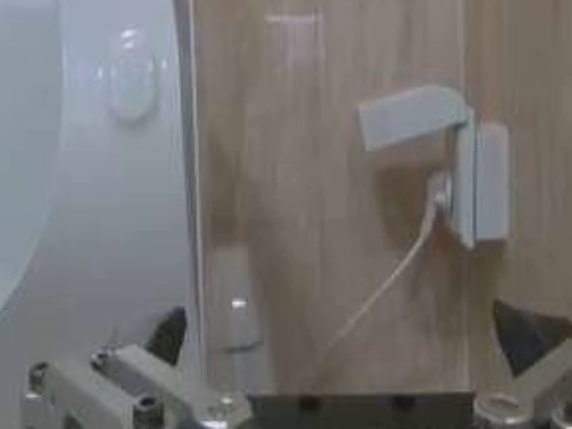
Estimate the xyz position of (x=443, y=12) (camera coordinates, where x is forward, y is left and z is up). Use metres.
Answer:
(0.747, -0.190, 0.182)

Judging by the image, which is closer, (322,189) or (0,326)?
(0,326)

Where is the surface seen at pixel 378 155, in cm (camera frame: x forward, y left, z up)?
(76.5, -11.2, 5.4)

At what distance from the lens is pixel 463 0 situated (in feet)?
2.440

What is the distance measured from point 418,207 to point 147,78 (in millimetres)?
444

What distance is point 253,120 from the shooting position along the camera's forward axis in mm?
771

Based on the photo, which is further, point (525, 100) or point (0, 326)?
point (525, 100)

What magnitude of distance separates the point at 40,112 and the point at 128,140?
114 millimetres

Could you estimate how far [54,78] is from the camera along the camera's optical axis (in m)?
0.483

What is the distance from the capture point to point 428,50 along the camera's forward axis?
2.494 ft

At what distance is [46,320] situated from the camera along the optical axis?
0.408 metres

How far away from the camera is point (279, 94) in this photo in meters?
0.765

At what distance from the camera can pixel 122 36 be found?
1.370 ft

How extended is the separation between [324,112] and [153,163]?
390 millimetres

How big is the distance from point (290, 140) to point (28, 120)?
1.137ft

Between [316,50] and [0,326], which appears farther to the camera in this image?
[316,50]

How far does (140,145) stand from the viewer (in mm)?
409

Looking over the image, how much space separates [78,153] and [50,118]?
3.47 inches

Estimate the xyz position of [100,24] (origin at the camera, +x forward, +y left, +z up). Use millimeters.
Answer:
(420, 122, 94)

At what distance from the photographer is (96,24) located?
0.421m

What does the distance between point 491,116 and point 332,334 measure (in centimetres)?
28.0
